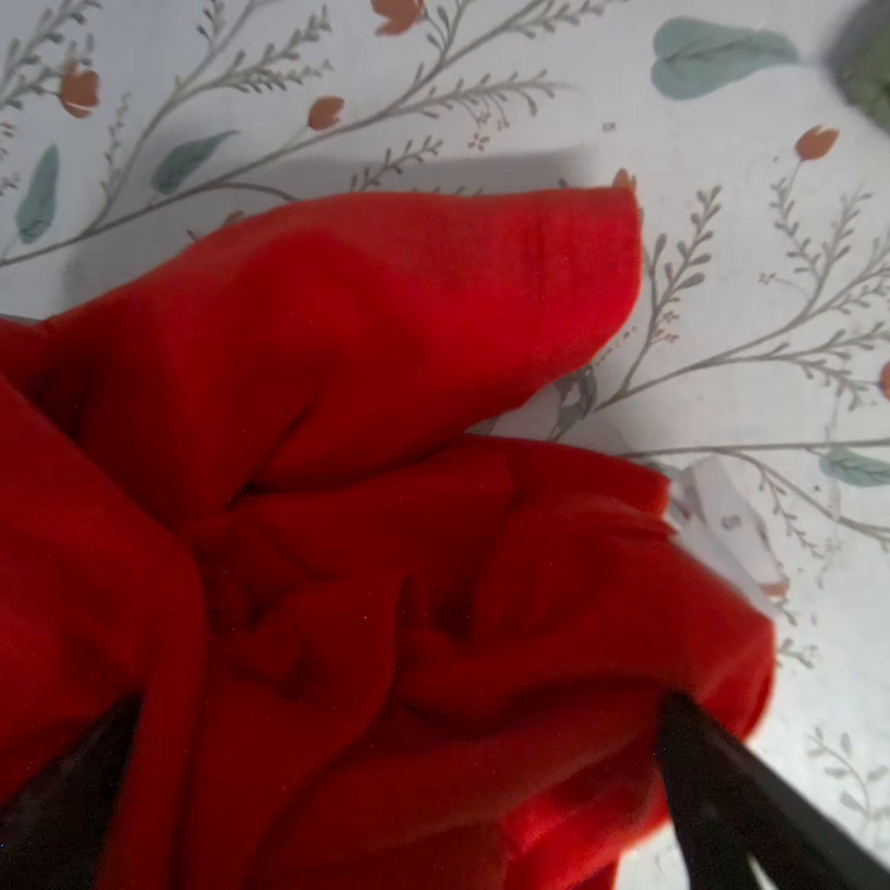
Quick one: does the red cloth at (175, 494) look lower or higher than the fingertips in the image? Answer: higher
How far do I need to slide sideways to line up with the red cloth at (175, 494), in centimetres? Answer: 4.5 cm left
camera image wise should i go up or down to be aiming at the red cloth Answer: up
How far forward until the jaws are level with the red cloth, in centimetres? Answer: 2.8 cm
